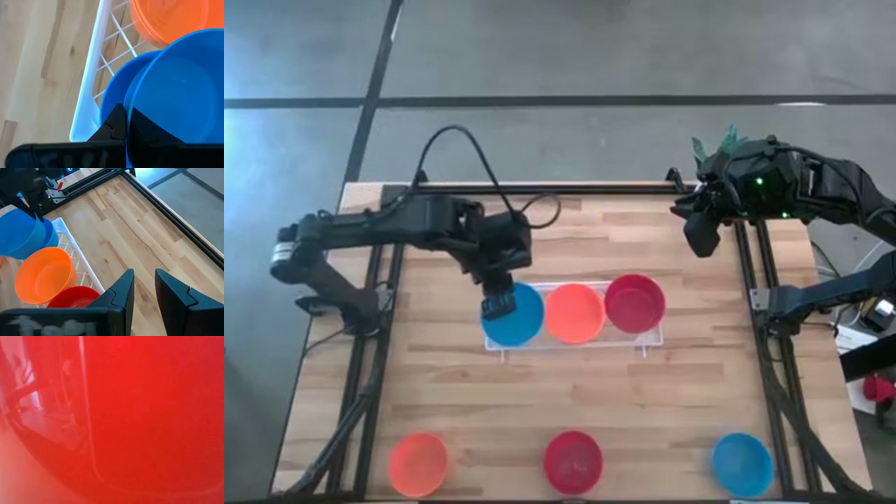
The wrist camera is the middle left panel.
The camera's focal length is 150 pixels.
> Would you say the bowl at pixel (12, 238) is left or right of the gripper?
Left, no doubt.
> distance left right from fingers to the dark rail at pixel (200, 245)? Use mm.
Looks like 206 mm right.
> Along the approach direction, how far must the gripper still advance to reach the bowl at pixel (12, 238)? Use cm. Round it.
Roughly 26 cm ahead of the tips.
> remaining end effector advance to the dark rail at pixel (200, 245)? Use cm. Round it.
Still 37 cm.
